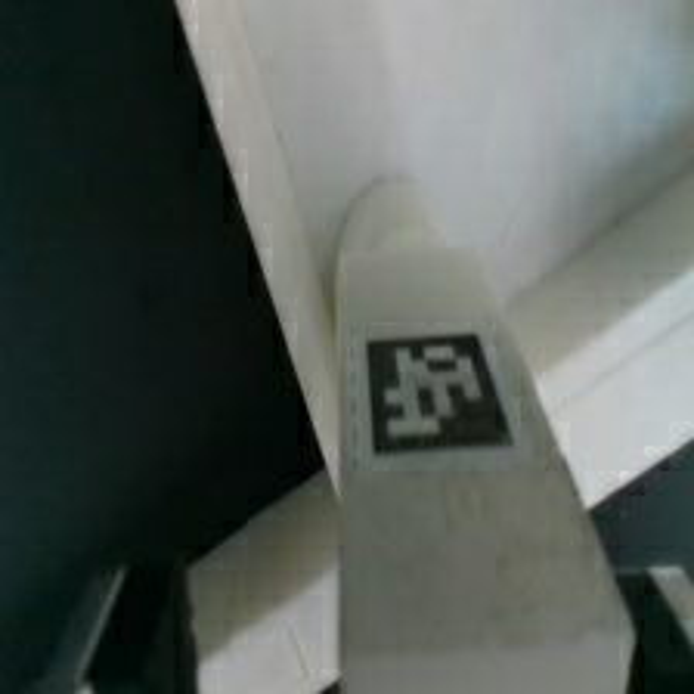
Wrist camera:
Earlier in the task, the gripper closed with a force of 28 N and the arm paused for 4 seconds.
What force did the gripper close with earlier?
28 N
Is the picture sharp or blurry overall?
Blurry
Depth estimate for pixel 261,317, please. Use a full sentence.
Pixel 261,317 has a depth from the camera of 14.3 cm.
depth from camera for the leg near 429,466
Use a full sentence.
The z-distance from the camera to the leg near 429,466 is 7.0 cm.
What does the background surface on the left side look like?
Very dark, nearly black
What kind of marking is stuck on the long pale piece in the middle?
A black-and-white square fiducial tag
